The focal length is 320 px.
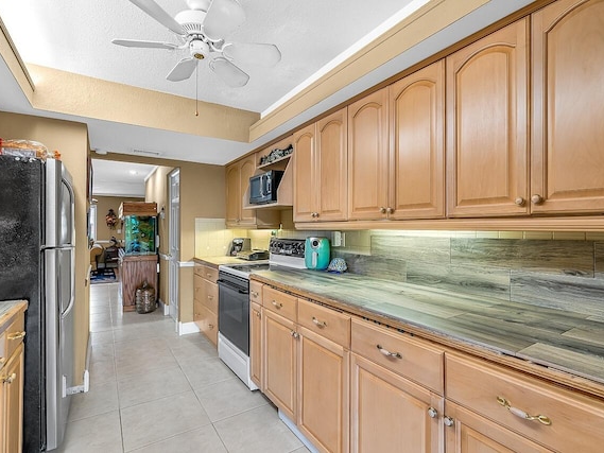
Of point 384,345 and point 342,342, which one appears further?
point 342,342

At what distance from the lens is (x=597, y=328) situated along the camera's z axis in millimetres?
1166

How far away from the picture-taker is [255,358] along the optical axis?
8.05ft

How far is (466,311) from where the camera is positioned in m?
1.40

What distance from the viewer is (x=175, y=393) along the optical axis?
2.55m

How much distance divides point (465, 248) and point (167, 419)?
2.26 meters

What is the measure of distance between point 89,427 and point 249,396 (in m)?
1.08

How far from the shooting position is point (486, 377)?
3.30 feet

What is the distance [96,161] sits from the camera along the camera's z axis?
5017 mm

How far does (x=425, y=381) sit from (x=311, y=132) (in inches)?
75.1

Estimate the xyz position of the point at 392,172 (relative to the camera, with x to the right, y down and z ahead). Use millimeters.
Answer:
(517, -311, 1820)

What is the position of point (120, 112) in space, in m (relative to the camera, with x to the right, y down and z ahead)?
(-1.40, -0.88, 2.45)

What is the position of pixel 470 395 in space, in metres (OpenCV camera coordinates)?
(0.56, 0.56, 1.05)

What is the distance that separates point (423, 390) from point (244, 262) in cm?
237

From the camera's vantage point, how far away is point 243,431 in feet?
6.84

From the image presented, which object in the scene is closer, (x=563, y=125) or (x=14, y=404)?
(x=563, y=125)

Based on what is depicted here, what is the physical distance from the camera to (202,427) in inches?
83.6

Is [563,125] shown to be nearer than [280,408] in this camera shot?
Yes

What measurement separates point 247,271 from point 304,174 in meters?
0.95

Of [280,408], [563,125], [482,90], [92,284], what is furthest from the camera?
[92,284]

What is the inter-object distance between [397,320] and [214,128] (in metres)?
2.34

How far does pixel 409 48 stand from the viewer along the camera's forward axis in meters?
1.53

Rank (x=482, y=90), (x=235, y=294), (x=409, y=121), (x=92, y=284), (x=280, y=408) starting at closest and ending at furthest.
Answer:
(x=482, y=90) < (x=409, y=121) < (x=280, y=408) < (x=235, y=294) < (x=92, y=284)
